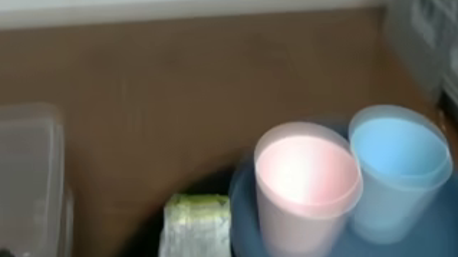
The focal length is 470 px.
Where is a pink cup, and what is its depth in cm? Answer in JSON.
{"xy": [307, 173], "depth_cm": 37.3}
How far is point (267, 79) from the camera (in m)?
0.553
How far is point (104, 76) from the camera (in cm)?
54.2
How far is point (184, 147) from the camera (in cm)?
46.5
